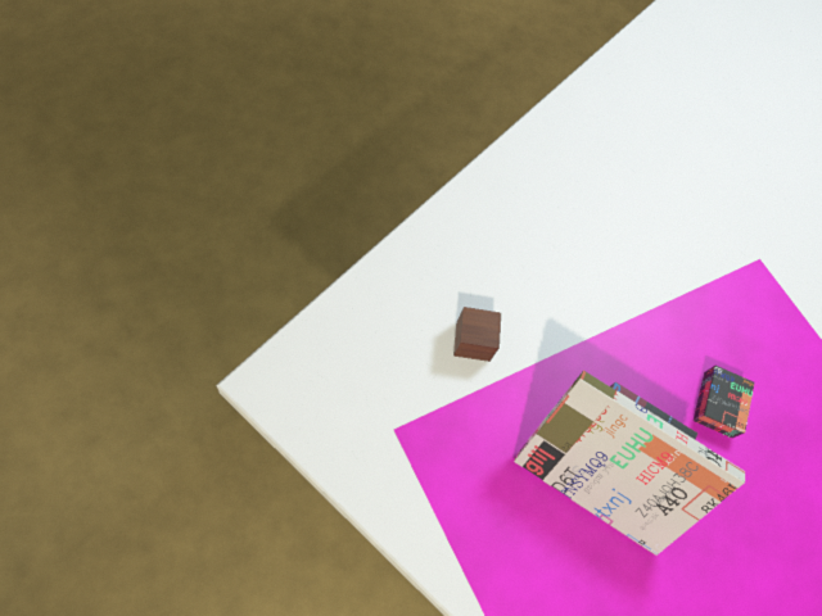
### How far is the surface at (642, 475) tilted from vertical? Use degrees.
28 degrees.

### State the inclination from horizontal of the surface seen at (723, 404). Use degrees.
0 degrees.

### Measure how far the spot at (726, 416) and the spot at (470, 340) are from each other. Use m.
0.26 m.

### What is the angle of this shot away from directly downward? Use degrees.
26 degrees.

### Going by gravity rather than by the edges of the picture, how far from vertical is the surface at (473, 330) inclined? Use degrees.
90 degrees.

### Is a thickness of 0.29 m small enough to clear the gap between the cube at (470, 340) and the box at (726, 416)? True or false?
False.

